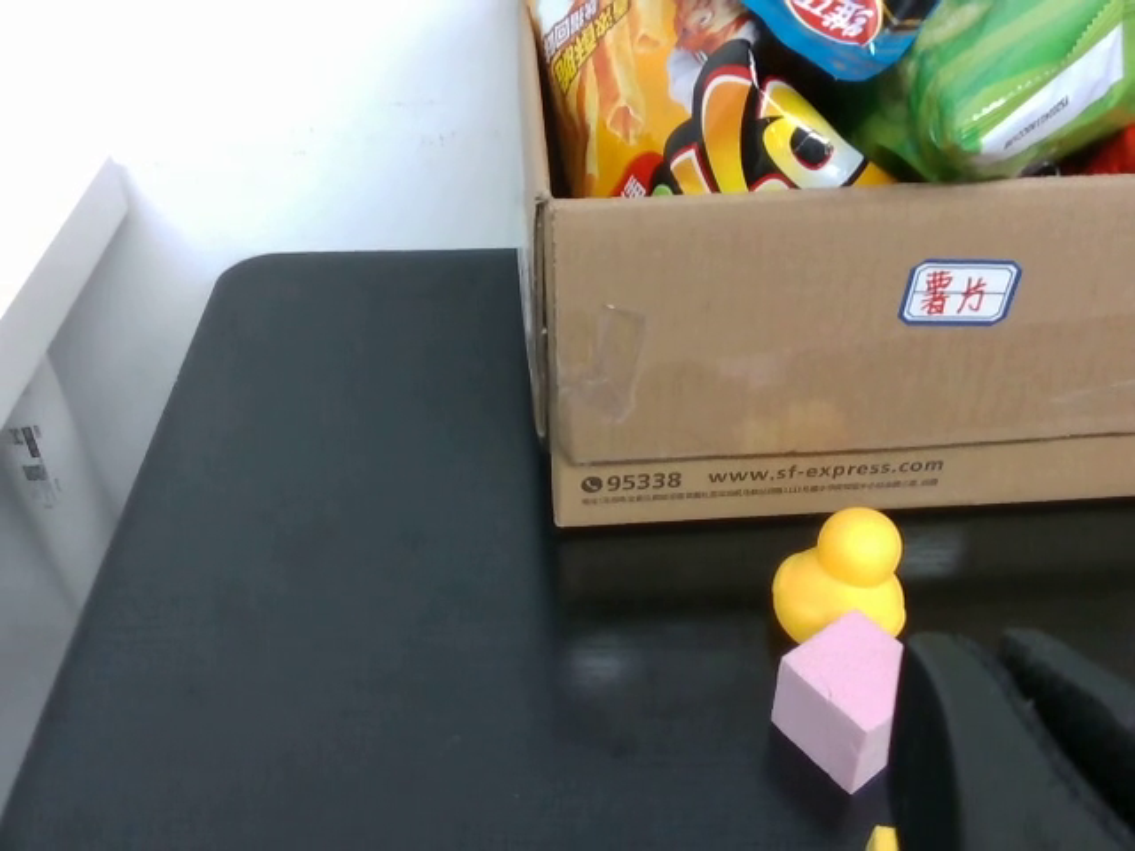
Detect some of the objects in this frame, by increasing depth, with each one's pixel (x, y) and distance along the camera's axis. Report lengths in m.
1. green snack bag: [986, 89]; 0.316 m
2. pink block: [836, 694]; 0.343 m
3. red snack bag: [1118, 155]; 0.375 m
4. cardboard box: [710, 357]; 0.384 m
5. yellow rubber duck: [853, 562]; 0.386 m
6. orange snack bag: [649, 96]; 0.397 m

